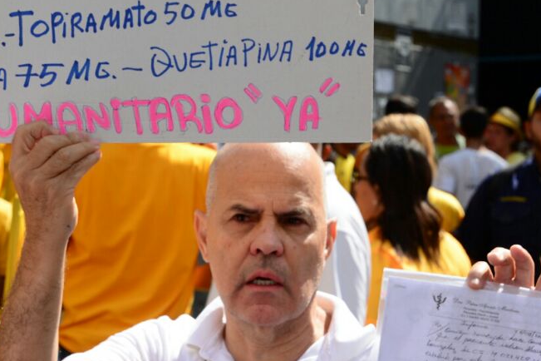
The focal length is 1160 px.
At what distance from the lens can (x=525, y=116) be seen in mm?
20303

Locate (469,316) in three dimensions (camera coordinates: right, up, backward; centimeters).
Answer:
(35, -24, -206)

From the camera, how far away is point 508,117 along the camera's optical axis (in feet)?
31.4

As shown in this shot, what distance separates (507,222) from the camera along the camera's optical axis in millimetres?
5878

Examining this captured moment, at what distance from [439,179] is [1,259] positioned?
3830 mm

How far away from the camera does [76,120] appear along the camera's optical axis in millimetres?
2134

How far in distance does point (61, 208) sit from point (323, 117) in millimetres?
511

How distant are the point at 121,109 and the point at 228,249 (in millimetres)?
489

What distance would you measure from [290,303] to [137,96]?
0.60m

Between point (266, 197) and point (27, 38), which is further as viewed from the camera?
point (266, 197)

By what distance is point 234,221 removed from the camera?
8.26 feet

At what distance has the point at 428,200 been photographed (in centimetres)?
480

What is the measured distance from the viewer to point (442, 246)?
479 centimetres

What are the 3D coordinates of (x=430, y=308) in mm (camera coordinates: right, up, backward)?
(282, -226, -2074)

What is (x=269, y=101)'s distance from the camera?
2156mm

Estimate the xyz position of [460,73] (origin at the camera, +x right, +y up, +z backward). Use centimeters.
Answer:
(197, 111, -1212)

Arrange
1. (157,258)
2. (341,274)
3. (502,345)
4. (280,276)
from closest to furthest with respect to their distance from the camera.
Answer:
(502,345) < (280,276) < (341,274) < (157,258)

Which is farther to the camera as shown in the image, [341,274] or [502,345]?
[341,274]

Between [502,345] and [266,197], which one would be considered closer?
[502,345]

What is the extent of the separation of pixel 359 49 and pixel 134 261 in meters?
2.55

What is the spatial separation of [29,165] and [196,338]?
0.64 meters

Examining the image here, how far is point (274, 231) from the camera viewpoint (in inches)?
97.6

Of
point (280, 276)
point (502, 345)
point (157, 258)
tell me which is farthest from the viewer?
point (157, 258)
